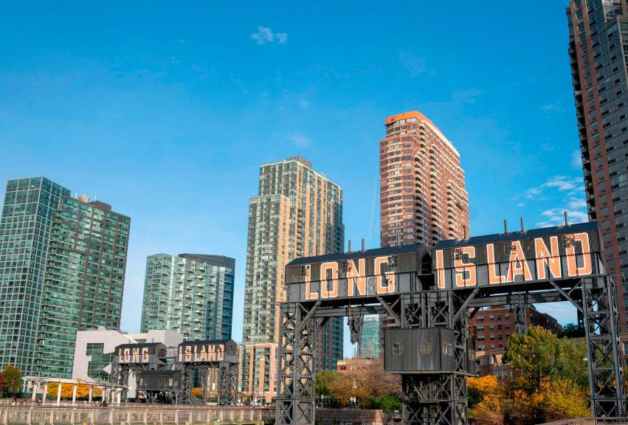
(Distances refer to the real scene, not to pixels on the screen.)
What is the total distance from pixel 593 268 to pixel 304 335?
100.0 feet

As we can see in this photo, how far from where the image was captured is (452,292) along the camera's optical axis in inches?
2152

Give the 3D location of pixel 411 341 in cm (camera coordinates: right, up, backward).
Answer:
(891, -1189, -5179)

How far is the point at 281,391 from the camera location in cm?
6377

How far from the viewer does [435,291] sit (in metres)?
55.2

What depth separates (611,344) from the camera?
46.1 metres

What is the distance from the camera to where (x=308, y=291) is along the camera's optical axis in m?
62.8

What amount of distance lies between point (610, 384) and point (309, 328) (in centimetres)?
3046

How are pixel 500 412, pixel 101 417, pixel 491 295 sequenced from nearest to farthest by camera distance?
pixel 101 417
pixel 491 295
pixel 500 412

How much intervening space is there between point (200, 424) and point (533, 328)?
4012 cm

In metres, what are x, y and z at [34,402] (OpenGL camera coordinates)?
(-32.63, -22.32, -67.39)

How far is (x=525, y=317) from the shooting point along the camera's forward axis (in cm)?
5131

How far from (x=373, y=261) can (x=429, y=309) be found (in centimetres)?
765

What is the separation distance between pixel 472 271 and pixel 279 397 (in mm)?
25052

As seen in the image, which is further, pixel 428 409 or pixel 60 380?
pixel 60 380

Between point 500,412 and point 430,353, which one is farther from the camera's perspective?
point 500,412

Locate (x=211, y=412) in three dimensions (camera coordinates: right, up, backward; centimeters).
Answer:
(-1058, -2072, -5897)

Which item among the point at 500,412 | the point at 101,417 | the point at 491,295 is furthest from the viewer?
the point at 500,412

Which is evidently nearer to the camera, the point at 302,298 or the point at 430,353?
the point at 430,353

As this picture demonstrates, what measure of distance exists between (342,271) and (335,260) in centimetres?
161

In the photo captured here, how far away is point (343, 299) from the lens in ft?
199

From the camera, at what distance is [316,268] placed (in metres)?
62.7

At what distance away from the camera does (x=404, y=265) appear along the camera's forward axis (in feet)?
188
